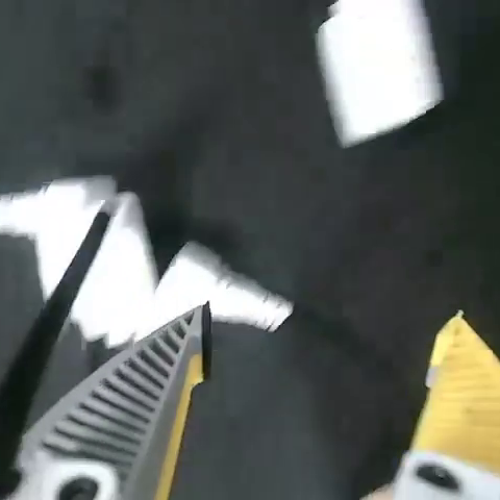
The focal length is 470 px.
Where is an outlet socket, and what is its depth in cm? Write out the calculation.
Position in the image: (378, 72)
Opposite edges: (323, 77), (435, 53)
Span in the image = sqrt((435 - 323)^2 + (77 - 53)^2) = 115 px
Actual span: about 4.8 cm
Distance = focal length * actual span / span in the image = 470 * 4.8 / 115 = 19.6 cm
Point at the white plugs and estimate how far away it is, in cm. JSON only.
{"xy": [128, 271], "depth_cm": 22.6}
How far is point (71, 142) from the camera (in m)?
0.229
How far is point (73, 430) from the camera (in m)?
0.083
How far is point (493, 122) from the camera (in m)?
0.207
